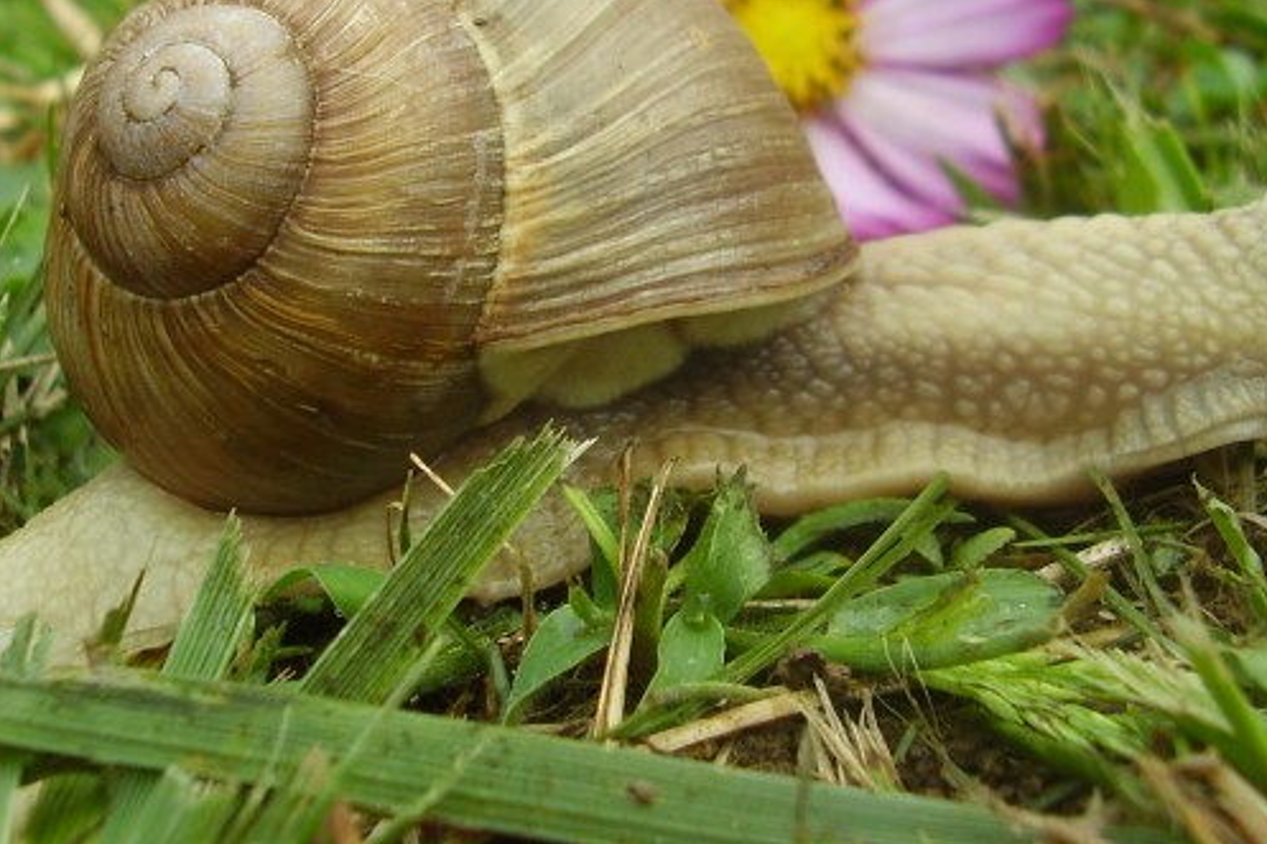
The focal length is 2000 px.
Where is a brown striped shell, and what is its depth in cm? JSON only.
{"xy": [409, 195], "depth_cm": 10.4}
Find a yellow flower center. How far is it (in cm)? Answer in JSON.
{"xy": [801, 31], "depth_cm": 13.3}
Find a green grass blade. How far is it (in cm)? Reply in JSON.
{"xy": [477, 776], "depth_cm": 9.0}
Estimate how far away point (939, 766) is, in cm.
9.5
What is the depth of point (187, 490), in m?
0.11
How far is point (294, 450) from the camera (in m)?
0.10
